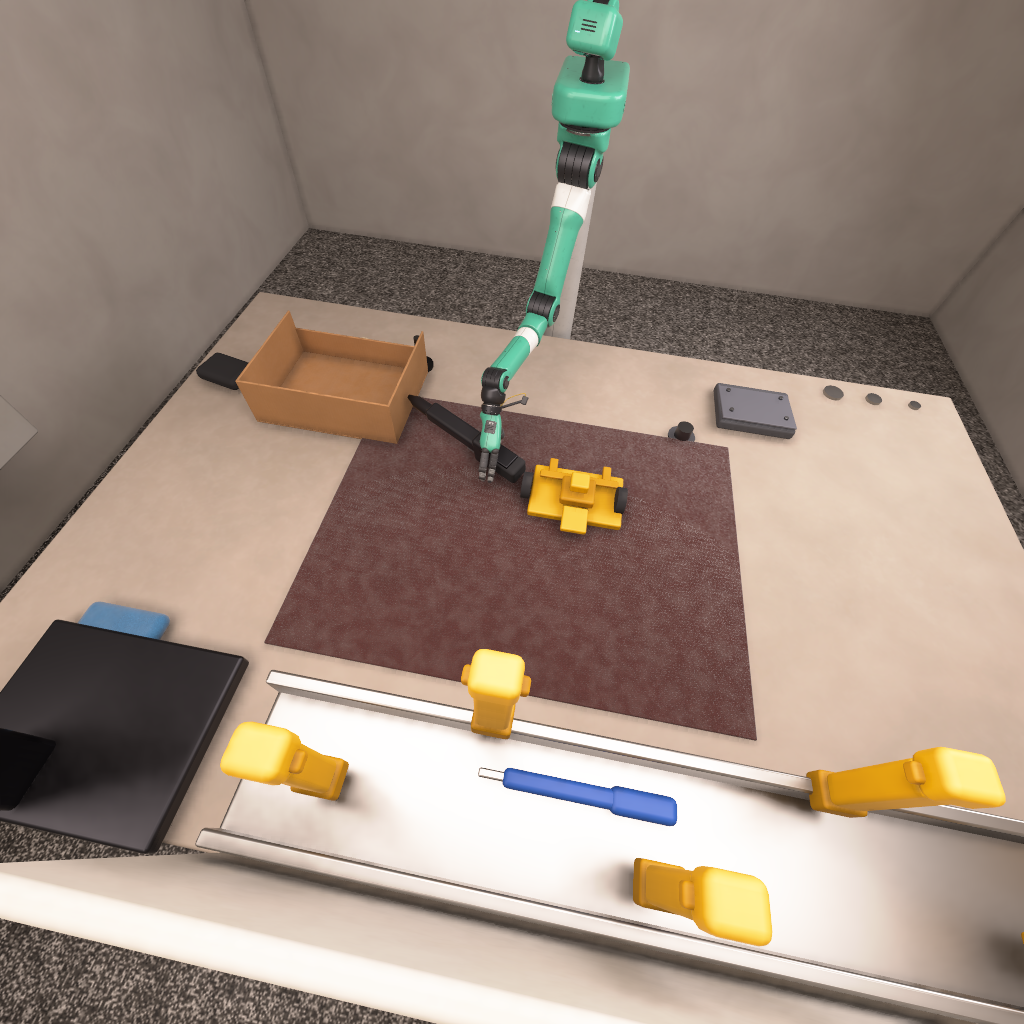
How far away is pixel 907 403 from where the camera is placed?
1.967 meters

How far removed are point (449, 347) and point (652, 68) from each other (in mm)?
2240

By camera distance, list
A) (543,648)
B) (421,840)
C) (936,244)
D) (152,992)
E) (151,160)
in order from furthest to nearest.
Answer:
(936,244), (151,160), (152,992), (543,648), (421,840)

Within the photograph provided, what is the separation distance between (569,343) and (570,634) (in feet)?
4.234

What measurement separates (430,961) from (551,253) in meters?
1.669

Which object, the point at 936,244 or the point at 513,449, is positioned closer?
the point at 513,449

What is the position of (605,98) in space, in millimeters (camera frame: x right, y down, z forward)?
(247, -1092, 1283)

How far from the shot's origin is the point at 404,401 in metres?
1.701

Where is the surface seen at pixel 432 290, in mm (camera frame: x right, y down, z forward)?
(-571, -1590, 3486)

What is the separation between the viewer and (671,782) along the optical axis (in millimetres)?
746

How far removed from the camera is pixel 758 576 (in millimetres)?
1488

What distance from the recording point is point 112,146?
7.292ft

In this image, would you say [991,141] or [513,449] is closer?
[513,449]

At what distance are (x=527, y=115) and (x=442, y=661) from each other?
11.081 ft

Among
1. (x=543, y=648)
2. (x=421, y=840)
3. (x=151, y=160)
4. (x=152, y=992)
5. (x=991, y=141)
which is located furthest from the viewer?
(x=991, y=141)

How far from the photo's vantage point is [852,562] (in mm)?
1532

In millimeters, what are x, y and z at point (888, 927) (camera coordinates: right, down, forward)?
(512, 565, 660)

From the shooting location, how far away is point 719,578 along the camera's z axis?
1468 millimetres

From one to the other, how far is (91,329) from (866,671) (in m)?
3.350

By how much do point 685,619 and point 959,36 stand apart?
341.2cm

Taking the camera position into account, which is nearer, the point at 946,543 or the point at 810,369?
the point at 946,543

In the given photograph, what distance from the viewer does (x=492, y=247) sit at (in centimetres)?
375.1

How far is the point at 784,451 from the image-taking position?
1.786m
